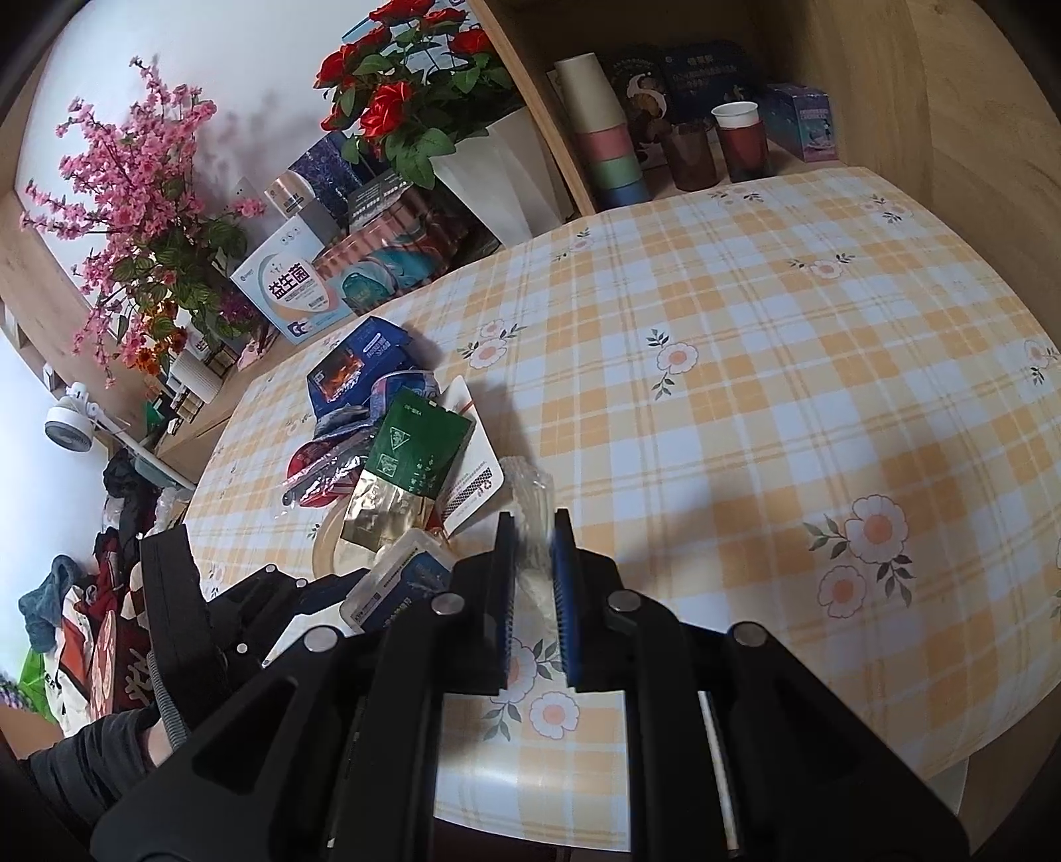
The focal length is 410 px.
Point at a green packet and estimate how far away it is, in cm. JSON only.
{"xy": [418, 444], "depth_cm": 26.0}
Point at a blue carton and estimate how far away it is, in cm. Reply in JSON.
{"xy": [333, 390], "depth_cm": 44.9}
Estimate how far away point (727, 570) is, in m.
0.180
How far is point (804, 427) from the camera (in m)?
0.202
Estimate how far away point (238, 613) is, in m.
0.175
